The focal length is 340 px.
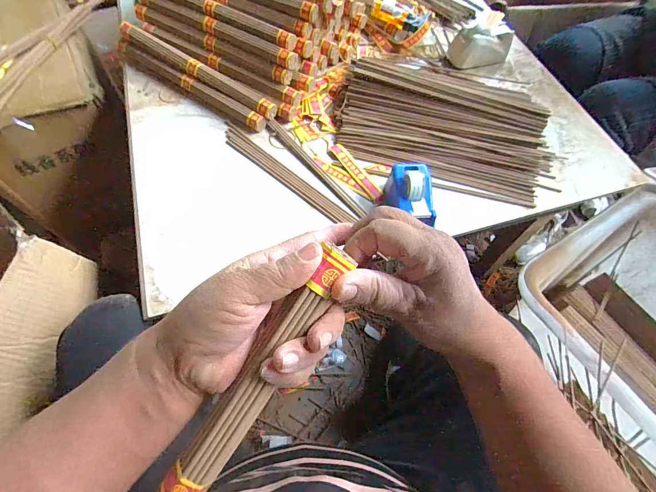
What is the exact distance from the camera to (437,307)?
0.20 meters

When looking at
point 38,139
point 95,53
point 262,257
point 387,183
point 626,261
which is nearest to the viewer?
point 262,257

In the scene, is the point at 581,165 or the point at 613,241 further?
the point at 613,241

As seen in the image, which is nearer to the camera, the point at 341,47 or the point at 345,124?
the point at 345,124

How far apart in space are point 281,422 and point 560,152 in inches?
29.78

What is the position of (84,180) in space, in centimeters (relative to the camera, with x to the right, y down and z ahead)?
(-52.7, -14.2, 74.6)

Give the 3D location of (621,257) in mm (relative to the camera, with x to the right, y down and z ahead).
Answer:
(672, 27, 790)

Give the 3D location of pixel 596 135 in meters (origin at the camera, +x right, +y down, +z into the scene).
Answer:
(0.477, -0.196, 0.612)

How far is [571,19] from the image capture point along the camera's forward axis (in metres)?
0.81

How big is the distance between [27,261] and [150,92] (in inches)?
12.95

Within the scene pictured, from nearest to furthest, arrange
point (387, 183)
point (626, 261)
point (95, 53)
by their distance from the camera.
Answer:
point (387, 183), point (626, 261), point (95, 53)

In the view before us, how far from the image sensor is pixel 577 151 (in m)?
0.59

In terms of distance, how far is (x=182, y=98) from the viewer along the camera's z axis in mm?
593

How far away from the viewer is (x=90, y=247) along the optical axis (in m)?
0.83

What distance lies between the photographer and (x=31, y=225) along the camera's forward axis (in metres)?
0.75

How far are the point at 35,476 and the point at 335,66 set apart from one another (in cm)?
67.6

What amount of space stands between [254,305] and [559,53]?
892mm

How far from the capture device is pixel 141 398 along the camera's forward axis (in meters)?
0.20

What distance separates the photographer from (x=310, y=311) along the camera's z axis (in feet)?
0.64

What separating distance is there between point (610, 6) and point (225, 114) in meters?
0.95

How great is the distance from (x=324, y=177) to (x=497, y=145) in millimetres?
282

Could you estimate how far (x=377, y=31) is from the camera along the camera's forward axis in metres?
0.69
